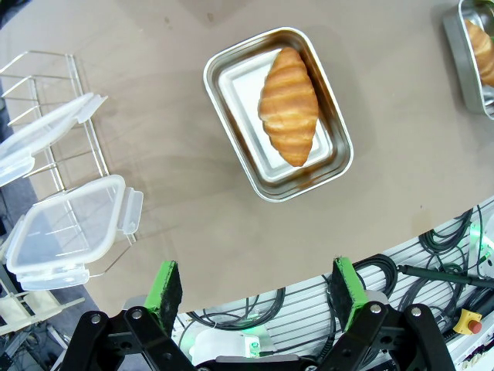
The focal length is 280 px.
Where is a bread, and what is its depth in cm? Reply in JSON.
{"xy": [289, 108], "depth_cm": 31.1}
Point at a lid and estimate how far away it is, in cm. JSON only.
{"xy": [18, 168], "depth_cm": 20.5}
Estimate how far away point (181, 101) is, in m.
0.35
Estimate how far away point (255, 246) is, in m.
0.41
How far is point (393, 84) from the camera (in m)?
0.34
